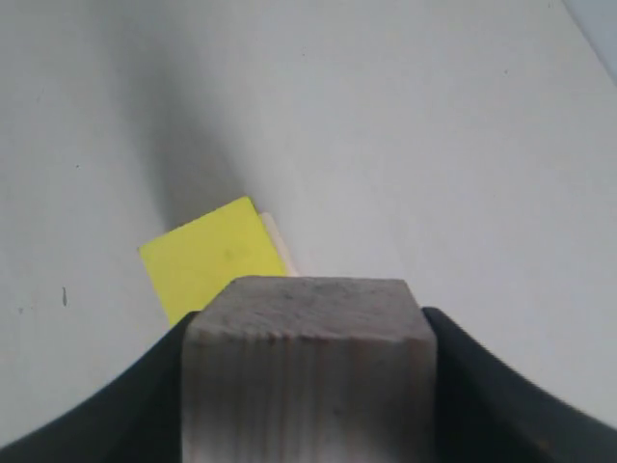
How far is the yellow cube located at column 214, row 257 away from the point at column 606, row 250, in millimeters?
About 329 mm, straight-line.
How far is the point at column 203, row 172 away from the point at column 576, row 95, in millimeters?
About 331 mm, straight-line.
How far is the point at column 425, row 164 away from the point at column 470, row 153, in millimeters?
About 40 mm, straight-line.
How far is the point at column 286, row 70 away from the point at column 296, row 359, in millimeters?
About 362 mm, straight-line.
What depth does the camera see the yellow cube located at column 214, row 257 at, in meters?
Estimated at 0.239 m.
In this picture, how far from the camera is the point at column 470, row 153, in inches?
Maybe 16.0 in.
